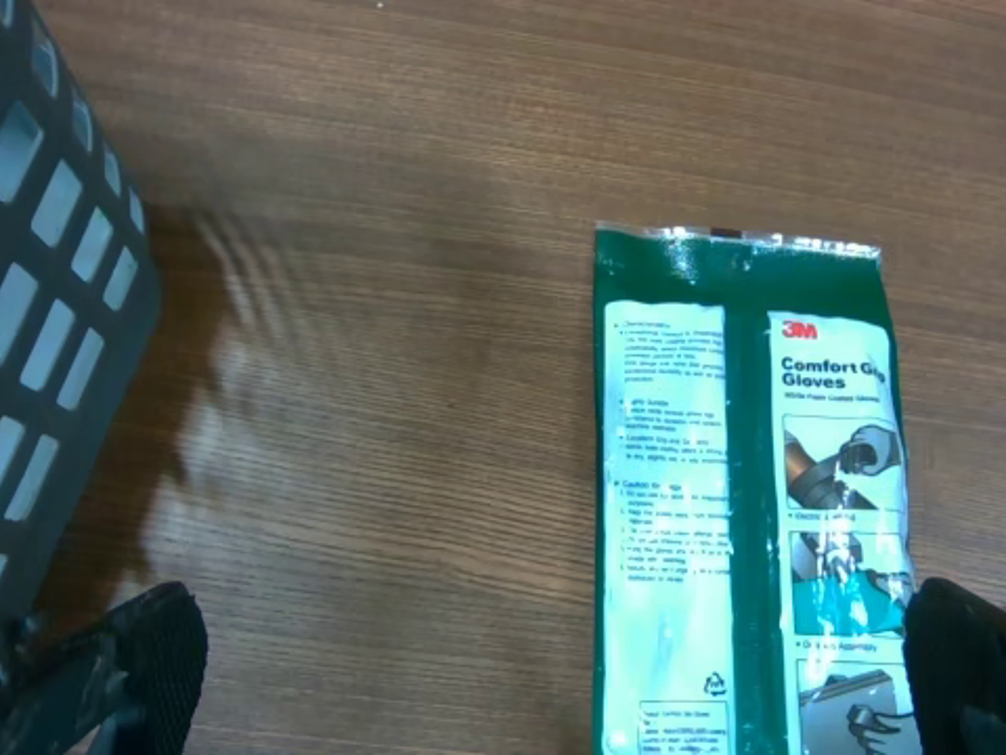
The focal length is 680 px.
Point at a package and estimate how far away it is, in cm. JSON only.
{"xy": [755, 565], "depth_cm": 26.0}
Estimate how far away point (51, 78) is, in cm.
17.8
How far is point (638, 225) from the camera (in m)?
0.322
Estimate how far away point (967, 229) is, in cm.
34.3
